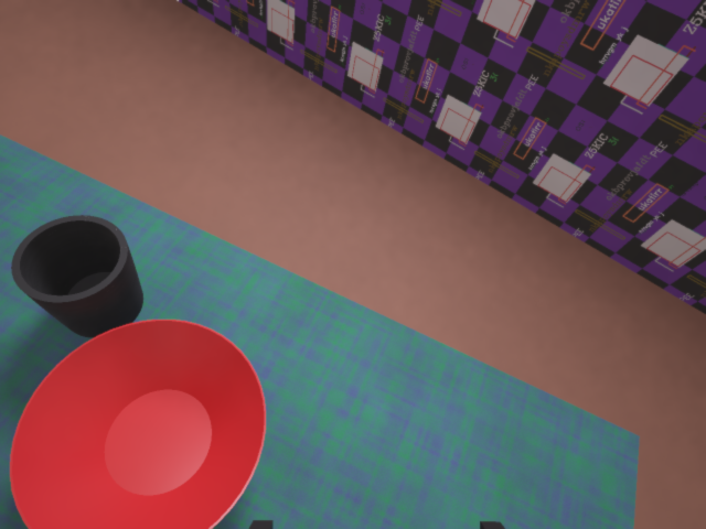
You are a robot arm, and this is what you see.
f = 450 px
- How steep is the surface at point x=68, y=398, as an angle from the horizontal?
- approximately 47°
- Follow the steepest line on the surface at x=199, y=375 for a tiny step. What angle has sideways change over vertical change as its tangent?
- approximately 45°
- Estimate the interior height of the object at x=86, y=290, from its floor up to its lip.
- approximately 5.9cm
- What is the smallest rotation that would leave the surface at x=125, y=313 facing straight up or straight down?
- approximately 85°
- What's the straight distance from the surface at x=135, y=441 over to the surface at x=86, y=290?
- approximately 10.2cm
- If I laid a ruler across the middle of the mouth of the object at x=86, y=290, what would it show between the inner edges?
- approximately 5.7cm
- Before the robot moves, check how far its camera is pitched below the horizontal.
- approximately 57°
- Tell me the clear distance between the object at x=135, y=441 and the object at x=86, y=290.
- approximately 1.6cm
